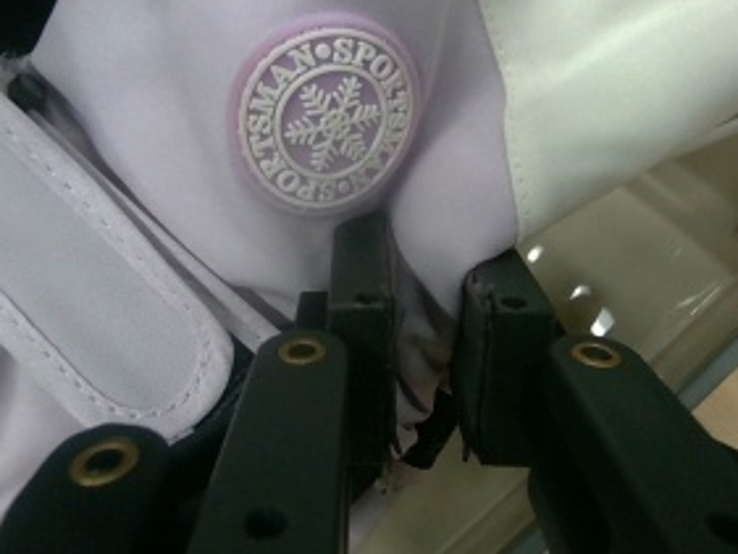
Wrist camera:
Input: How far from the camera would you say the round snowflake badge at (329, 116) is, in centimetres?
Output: around 7.8 cm
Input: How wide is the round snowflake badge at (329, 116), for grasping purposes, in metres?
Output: around 0.024 m
